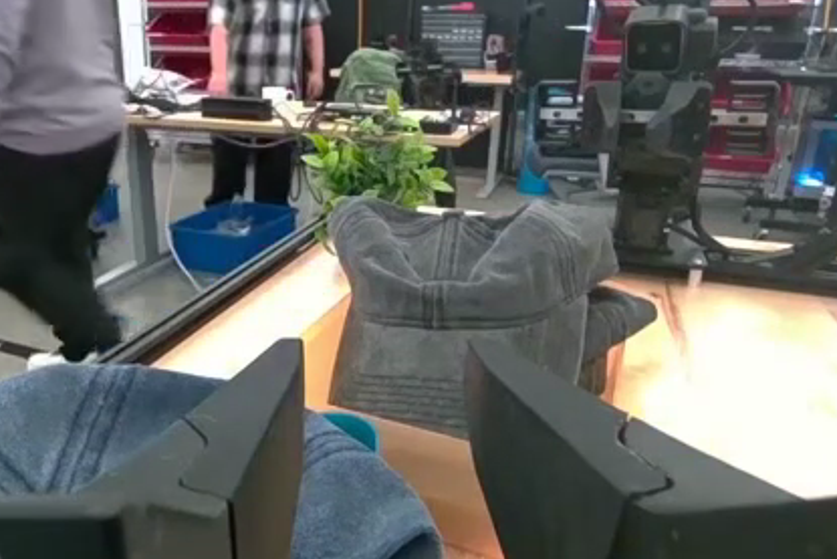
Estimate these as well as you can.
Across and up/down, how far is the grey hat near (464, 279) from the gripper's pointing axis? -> Right: 74 mm / down: 96 mm
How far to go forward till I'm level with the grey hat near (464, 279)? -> 283 mm
